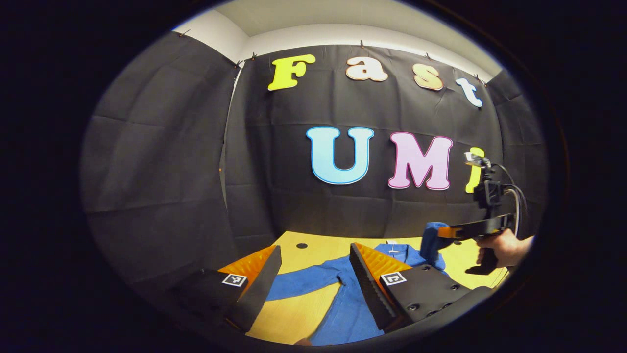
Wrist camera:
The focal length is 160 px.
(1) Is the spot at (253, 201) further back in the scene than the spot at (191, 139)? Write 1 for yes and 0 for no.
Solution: 1
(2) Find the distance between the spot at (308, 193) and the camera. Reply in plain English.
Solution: From where the picture was taken, the spot at (308, 193) is about 83.0 centimeters away.
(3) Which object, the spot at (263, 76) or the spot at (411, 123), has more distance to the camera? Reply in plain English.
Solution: Of the spot at (263, 76) and the spot at (411, 123), the one farther from the camera is the spot at (263, 76).
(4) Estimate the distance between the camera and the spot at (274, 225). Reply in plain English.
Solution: Along the camera's viewing axis, the spot at (274, 225) is 93.3 centimeters out.
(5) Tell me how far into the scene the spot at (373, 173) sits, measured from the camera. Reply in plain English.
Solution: Seen from the camera, the spot at (373, 173) lies at a depth of 72.8 centimeters.
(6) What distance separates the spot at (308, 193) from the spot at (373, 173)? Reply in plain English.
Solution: In the real scene, the spot at (308, 193) and the spot at (373, 173) are separated by 35.1 centimeters, point to point.
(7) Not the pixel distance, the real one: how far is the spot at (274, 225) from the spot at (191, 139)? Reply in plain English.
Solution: The distance of the spot at (274, 225) from the spot at (191, 139) is about 74.9 centimeters.
